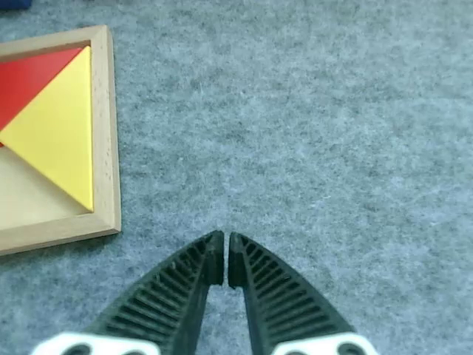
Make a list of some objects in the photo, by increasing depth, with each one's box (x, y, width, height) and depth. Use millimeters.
- wooden puzzle tray: [0, 26, 121, 228], 159 mm
- yellow triangle block: [0, 47, 93, 164], 168 mm
- red triangle block: [0, 48, 82, 82], 181 mm

